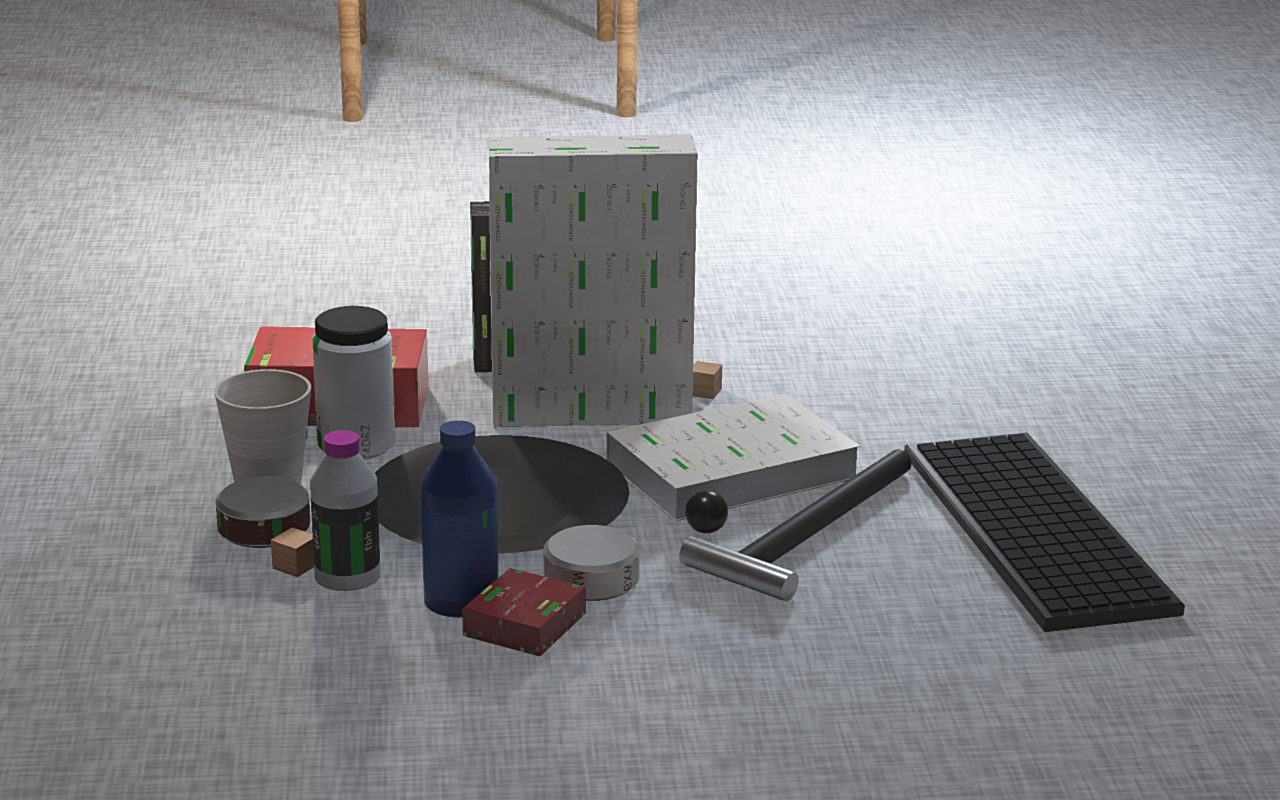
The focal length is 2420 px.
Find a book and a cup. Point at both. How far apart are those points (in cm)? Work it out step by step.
Book: at (732, 454), depth ≈ 230.6 cm
Cup: at (264, 422), depth ≈ 224.5 cm
Difference across the image ≈ 43.8 cm
Depth difference = 230.6 - 224.5 = 6.1 cm
Straight-line distance = √(difference across the image² + depth difference²) = √(43.8² + 6.1²) = 44.2 cm
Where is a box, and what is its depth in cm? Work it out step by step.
Pixel: (524, 611)
Edge pixels: (473, 599), (573, 624)
Size in pixels = √((573 - 473)² + (624 - 599)²) = 103 px
Physical size ≈ 8.8 cm
Depth = focal length × physical size / size in pixels = 2420 × 8.8 / 103 = 206.8 cm
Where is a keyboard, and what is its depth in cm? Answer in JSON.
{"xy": [1042, 533], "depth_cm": 220.3}
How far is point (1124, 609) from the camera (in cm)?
208.2
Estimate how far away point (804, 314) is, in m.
2.719
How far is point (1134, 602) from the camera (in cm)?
209.2
